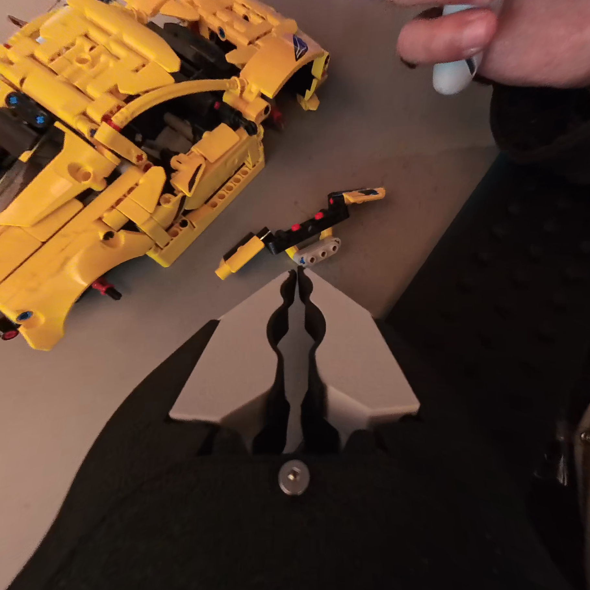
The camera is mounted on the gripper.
Estimate the real-world distance between the point at <72, 448> and the point at <395, 263>.
(a) 12.9 centimeters
(b) 63.2 centimeters
(c) 37.3 centimeters
(d) 21.9 centimeters
d
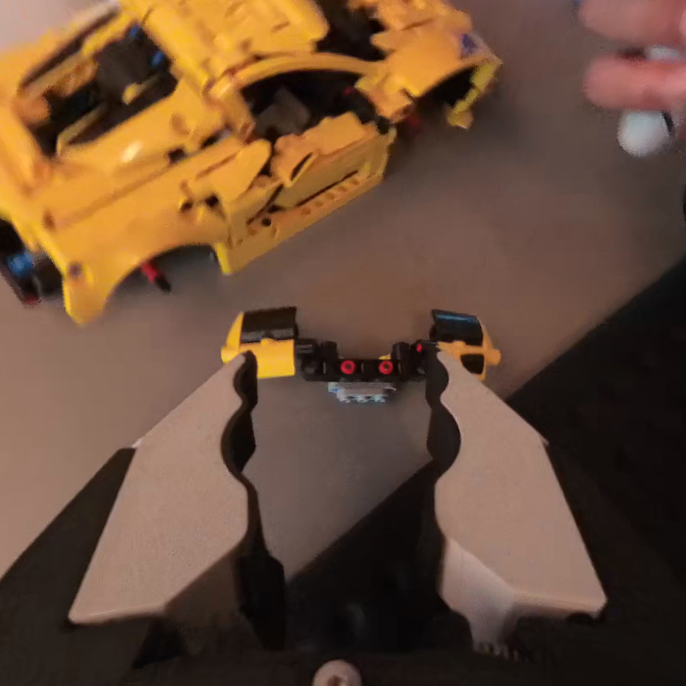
Estimate the real-world distance between the point at <163, 297> and the point at <314, 279>.
(a) 7.3 centimeters
(b) 12.7 centimeters
(c) 4.2 centimeters
a
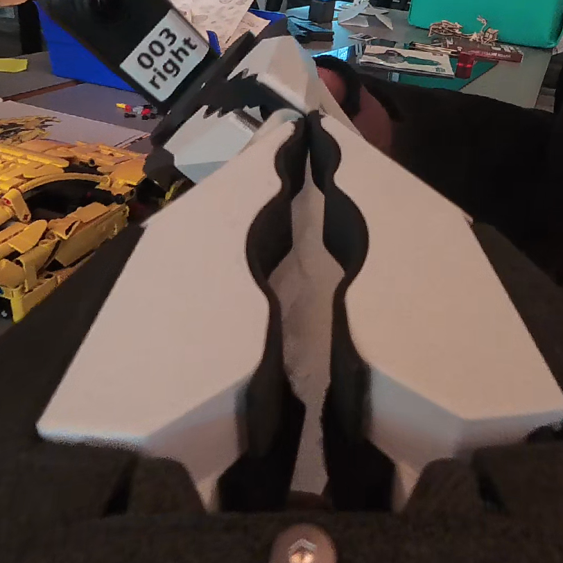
Estimate the real-world distance between the point at <130, 2> and the point at <140, 236>.
(a) 20.7 centimeters
(b) 38.4 centimeters
a
